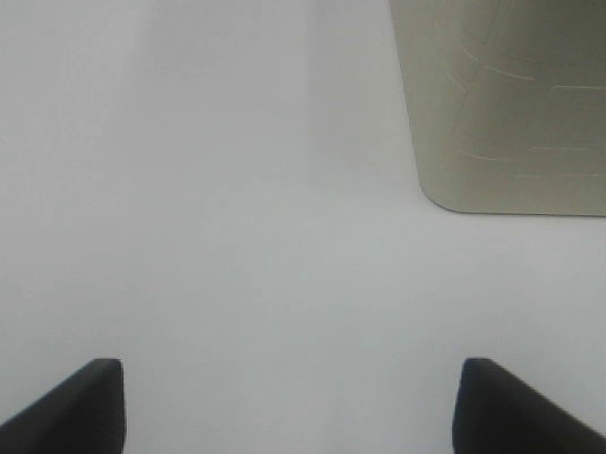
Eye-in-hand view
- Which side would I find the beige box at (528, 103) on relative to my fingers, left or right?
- With the gripper as reference, the beige box at (528, 103) sits to the right.
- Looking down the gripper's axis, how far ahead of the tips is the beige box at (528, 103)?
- The axial distance from the jaws to the beige box at (528, 103) is 9.4 inches.
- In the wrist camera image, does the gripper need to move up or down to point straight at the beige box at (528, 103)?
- The gripper, to aim squarely at the beige box at (528, 103), must move in the image up.
